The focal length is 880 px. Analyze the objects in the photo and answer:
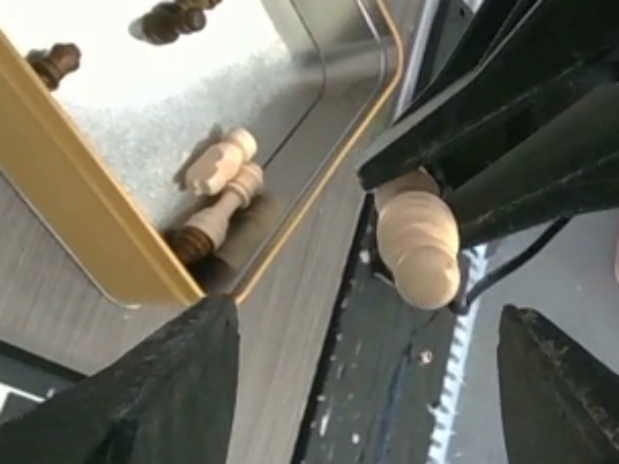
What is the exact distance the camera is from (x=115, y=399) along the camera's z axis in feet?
0.32

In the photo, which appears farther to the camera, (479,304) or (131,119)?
(479,304)

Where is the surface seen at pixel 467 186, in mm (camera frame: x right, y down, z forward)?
(36, -10, 194)

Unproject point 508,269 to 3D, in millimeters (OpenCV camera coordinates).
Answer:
(141, 26, 613)

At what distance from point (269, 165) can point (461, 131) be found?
269 millimetres

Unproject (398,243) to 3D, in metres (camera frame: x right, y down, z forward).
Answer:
(0.017, 0.002, 0.165)

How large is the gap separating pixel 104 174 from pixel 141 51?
0.326ft

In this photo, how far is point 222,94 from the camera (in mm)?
424

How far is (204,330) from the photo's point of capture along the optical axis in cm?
12.2

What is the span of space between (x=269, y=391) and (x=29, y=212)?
0.517 ft

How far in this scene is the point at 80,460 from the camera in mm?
79

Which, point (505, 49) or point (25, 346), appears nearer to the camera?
point (505, 49)

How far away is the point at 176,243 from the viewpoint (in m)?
0.39

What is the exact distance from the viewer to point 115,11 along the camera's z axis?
0.38 meters

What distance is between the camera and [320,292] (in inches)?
18.79

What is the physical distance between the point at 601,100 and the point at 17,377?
0.23 m

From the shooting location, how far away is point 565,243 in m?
0.69

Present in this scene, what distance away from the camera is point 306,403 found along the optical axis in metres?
0.47

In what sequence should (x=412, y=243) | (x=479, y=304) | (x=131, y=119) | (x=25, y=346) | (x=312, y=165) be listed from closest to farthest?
(x=412, y=243) < (x=25, y=346) < (x=131, y=119) < (x=312, y=165) < (x=479, y=304)

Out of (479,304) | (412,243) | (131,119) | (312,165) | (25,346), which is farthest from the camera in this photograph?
(479,304)

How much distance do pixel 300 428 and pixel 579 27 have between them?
1.127 feet

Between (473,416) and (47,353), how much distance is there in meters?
0.32
